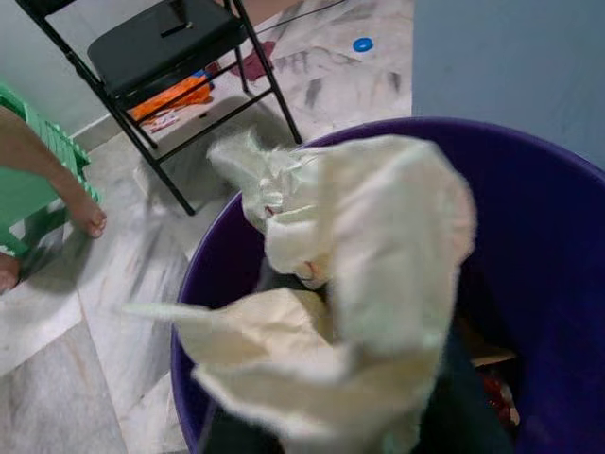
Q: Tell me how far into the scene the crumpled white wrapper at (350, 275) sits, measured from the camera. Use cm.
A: 7.4cm.
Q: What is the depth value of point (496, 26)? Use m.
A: 0.314m.
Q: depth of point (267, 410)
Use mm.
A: 66mm.
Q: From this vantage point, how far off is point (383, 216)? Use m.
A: 0.079m.
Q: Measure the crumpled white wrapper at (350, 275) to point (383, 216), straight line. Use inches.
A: 0.6in.
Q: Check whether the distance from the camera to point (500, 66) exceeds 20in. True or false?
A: False.
